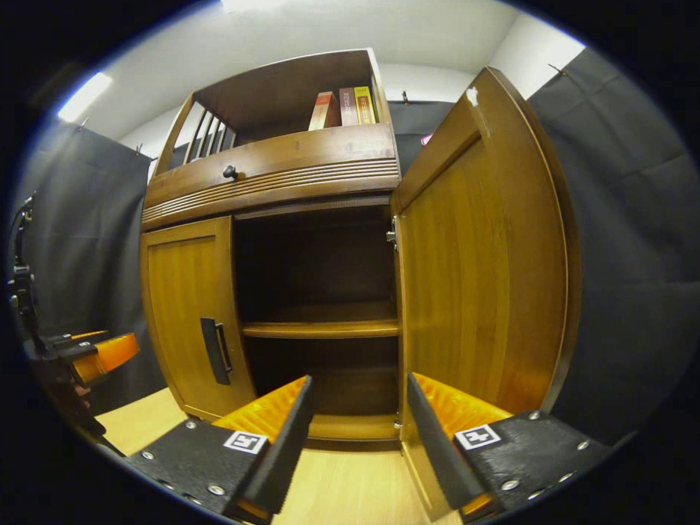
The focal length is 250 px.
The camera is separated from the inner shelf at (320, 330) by 405 mm.
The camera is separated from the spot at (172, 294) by 407 mm.
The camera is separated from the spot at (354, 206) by 387 mm.
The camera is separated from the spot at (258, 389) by 424 mm.
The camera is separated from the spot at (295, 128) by 830 mm.
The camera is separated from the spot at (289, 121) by 822 mm.
